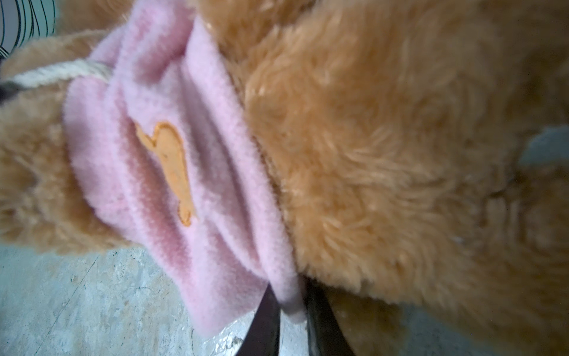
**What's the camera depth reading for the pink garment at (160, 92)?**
6.5 cm

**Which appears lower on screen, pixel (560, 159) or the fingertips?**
the fingertips

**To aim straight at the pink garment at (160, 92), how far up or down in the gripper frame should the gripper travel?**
8.1 cm up

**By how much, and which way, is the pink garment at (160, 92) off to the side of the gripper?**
4.2 cm left

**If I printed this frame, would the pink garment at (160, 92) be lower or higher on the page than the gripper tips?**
higher

